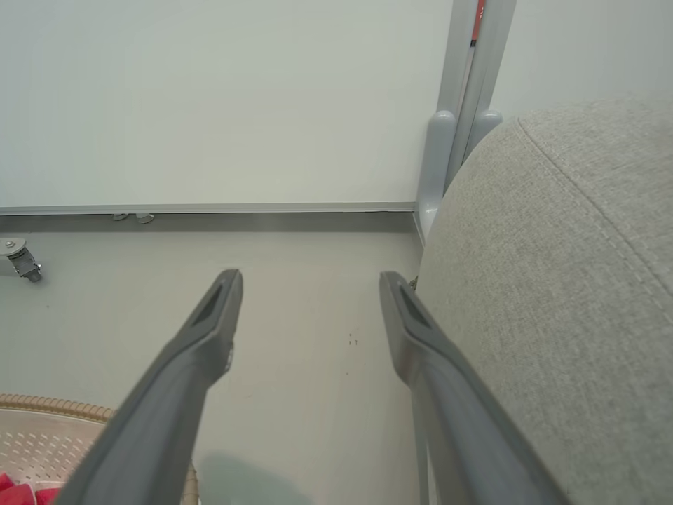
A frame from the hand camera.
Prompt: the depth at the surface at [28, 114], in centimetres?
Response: Around 52.2 cm

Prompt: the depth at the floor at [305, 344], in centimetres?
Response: Around 49.2 cm

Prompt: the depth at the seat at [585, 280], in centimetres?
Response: Around 15.2 cm

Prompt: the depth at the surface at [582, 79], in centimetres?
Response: Around 50.9 cm

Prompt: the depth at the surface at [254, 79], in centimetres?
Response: Around 50.2 cm

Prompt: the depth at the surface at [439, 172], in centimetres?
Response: Around 58.6 cm

